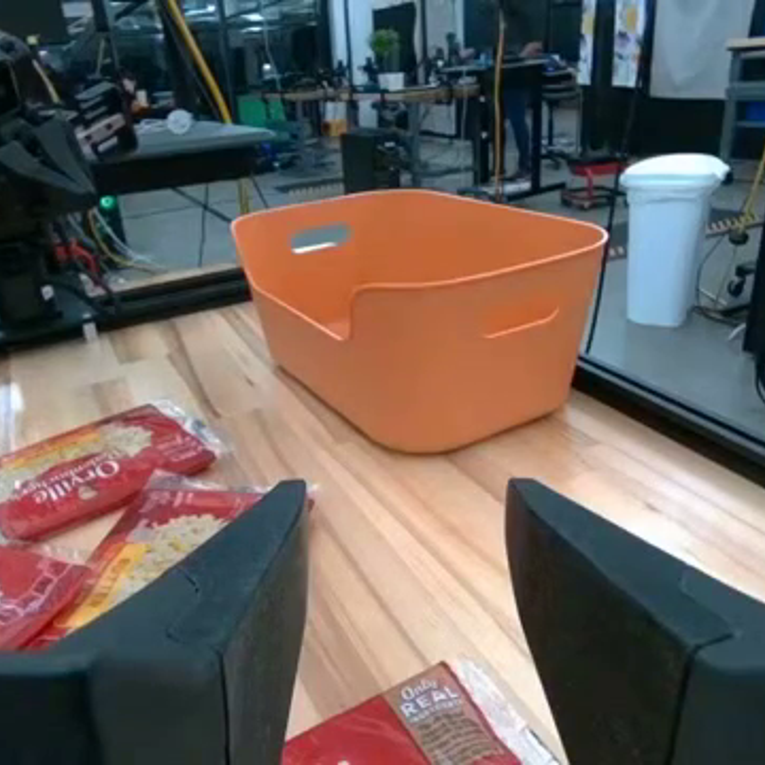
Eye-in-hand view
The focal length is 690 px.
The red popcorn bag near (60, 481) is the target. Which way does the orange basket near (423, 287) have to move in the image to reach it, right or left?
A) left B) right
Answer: A
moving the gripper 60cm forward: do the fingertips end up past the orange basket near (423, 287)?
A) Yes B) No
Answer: A
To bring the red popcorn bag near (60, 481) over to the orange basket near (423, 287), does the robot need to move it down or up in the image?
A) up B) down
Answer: A
